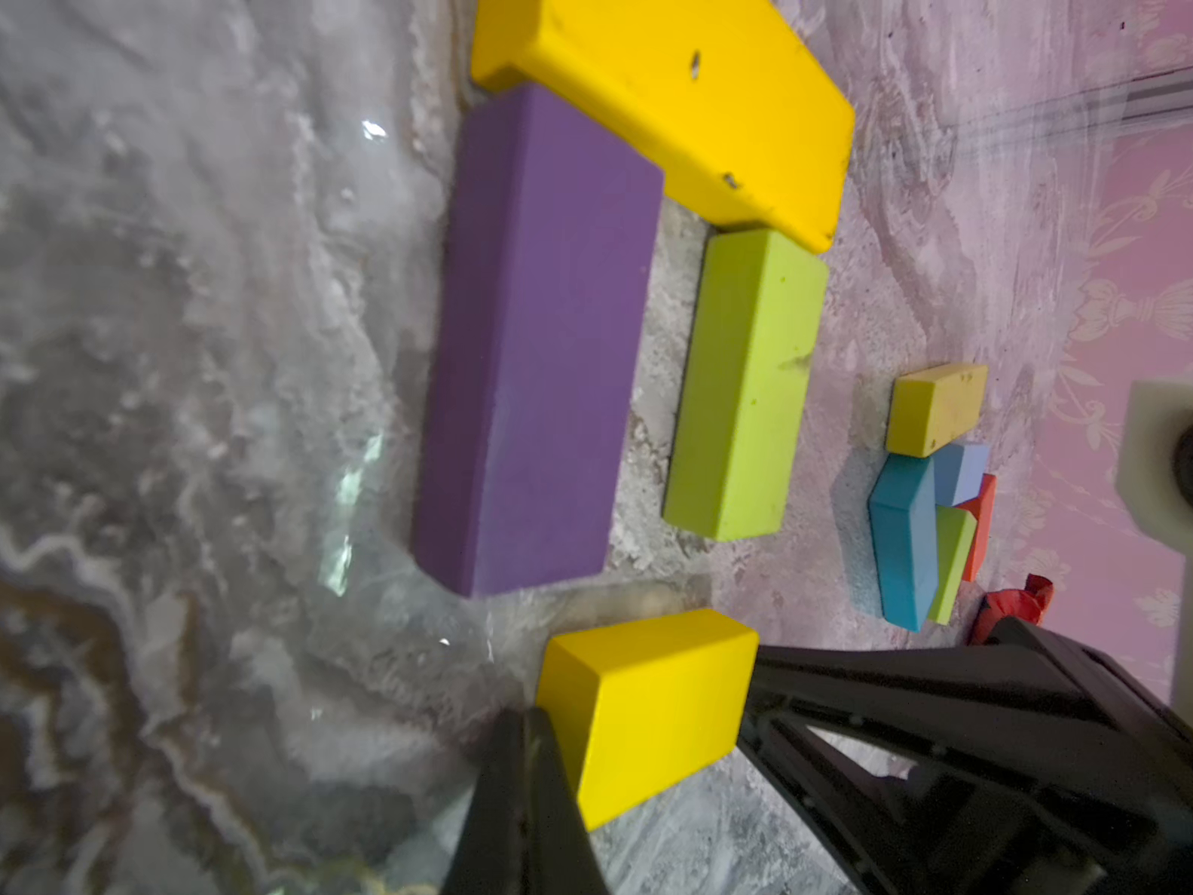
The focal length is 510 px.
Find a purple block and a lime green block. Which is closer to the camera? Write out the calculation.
Purple block: pixel (556, 190), depth ~ 6.4 cm
Lime green block: pixel (763, 280), depth ~ 10.1 cm
Comparison: 6.4 < 10.1
Closer: purple block
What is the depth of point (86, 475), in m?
0.052
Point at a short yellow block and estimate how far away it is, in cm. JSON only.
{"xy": [938, 393], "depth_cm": 20.0}
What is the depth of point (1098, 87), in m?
0.396
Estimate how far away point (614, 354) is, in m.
0.076
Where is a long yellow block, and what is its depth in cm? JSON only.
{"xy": [702, 80], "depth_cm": 7.8}
